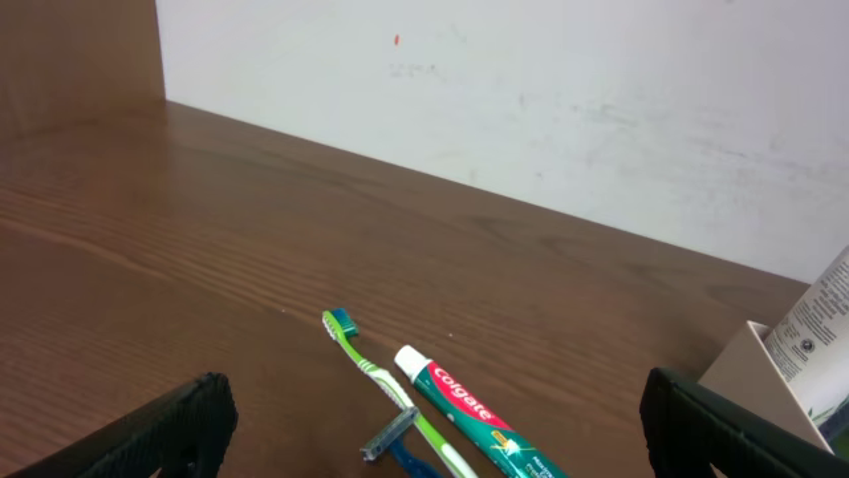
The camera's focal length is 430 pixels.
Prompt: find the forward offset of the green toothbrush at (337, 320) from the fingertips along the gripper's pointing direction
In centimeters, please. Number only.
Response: 19.8

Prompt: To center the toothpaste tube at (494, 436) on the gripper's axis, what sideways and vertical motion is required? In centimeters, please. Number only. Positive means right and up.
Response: 4.1, -15.3

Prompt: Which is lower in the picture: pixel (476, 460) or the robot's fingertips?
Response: pixel (476, 460)

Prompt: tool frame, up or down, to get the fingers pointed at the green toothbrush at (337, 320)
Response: down

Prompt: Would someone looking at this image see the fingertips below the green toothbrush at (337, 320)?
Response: yes

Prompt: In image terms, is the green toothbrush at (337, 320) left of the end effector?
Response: yes

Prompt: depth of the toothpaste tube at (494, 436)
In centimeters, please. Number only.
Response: 26.5

